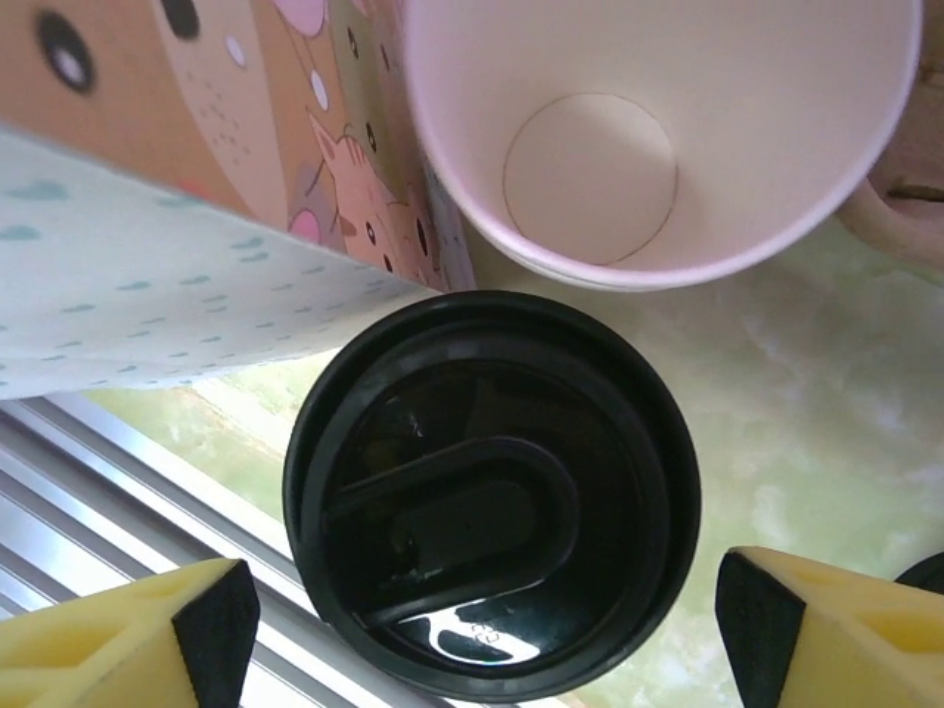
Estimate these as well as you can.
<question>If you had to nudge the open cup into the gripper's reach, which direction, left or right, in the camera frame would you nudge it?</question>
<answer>left</answer>
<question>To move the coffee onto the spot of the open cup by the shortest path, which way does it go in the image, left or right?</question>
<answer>right</answer>
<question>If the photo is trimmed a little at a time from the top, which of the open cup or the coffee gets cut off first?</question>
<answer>the open cup</answer>
